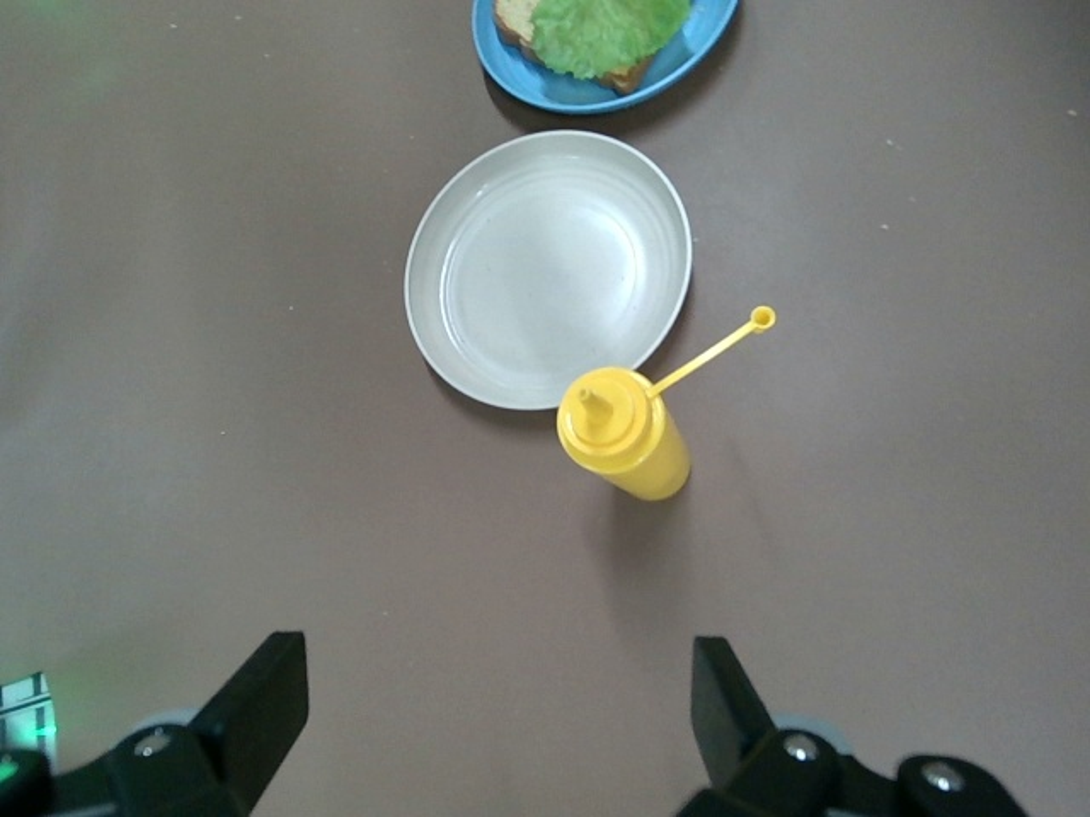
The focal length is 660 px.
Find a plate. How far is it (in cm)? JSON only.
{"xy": [550, 254], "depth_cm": 46.0}
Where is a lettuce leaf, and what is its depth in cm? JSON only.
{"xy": [585, 38], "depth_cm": 45.6}
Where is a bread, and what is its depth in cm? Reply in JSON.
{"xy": [516, 29], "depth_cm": 48.8}
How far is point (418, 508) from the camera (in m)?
0.456
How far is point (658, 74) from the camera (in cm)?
46.1
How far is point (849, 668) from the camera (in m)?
0.360
